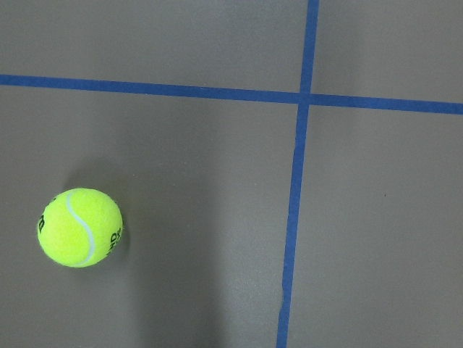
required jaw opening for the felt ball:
65 millimetres
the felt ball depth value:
270 millimetres
